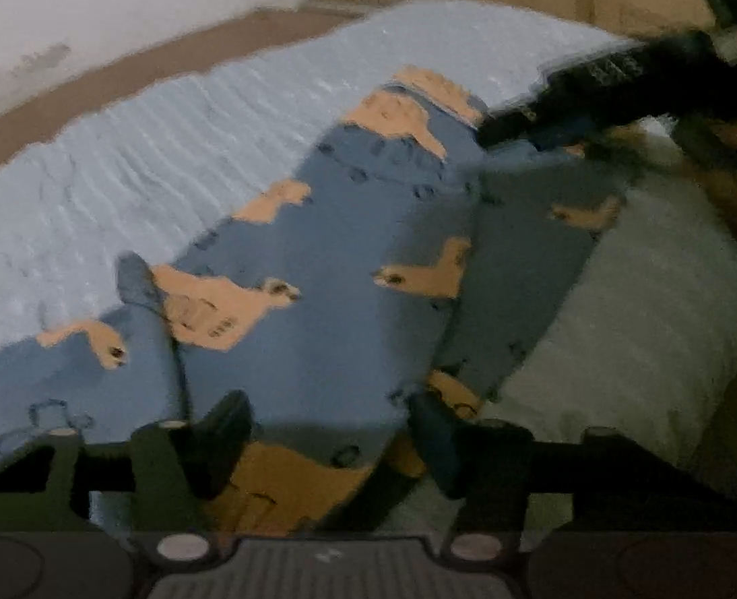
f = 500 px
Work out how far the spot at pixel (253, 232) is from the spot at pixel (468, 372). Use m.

Straight-line distance, the spot at pixel (253, 232) to the spot at pixel (468, 372): 0.152 m.

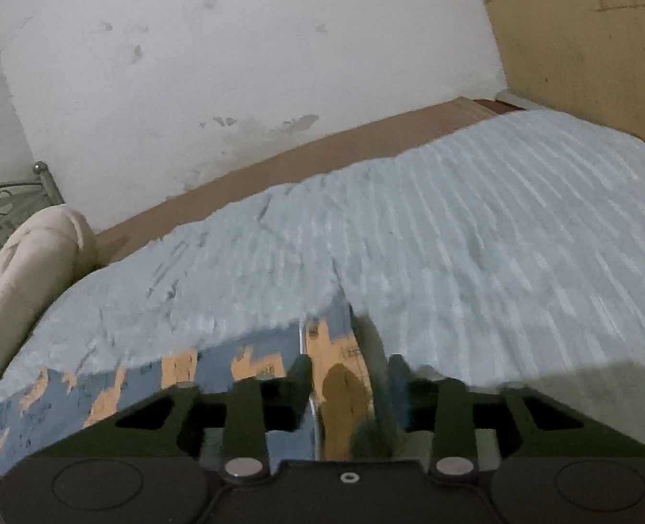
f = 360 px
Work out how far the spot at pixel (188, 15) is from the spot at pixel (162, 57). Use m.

Straight-line distance, the spot at pixel (188, 15) to the spot at pixel (162, 57): 0.215 m.

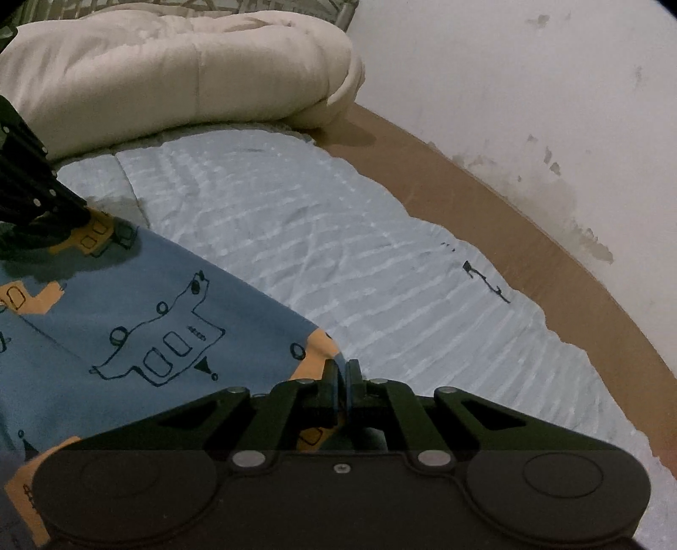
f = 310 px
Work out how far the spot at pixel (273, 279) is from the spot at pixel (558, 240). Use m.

Straight-line distance, the spot at pixel (273, 279) to the spot at pixel (558, 240): 1.032 m.

